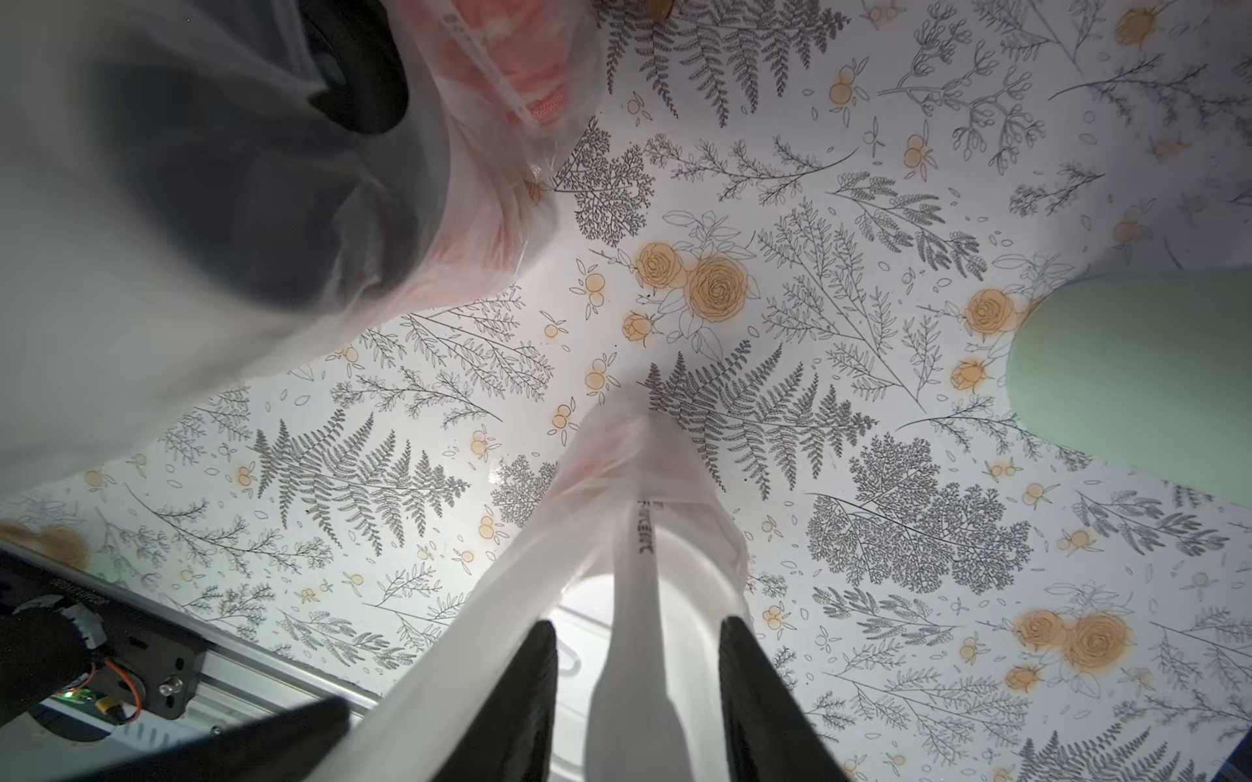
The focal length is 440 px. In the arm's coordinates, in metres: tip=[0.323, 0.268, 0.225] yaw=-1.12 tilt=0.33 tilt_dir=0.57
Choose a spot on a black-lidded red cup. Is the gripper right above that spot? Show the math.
Black-lidded red cup: at (527, 75)
Going straight down, the gripper lands at: (638, 581)
Offset right in the picture ≈ -0.055 m
Offset up in the picture ≈ 0.170 m
Picture right, in the arm's axes = (cos(yaw), sin(yaw)) = (cos(-1.12), sin(-1.12)) = (0.436, -0.900)
Picture up, in the arm's axes = (-sin(yaw), cos(yaw)) = (0.900, 0.436)
Move = offset right * picture right + offset up * picture up = -0.055 * (0.436, -0.900) + 0.170 * (0.900, 0.436) = (0.129, 0.124) m
Target = tip + move = (0.323, 0.268) + (0.129, 0.124) = (0.452, 0.392) m
Distance to move = sqrt(0.129^2 + 0.124^2) = 0.179 m
Lined up (within 0.02 m)? 0.179 >= 0.02, so no
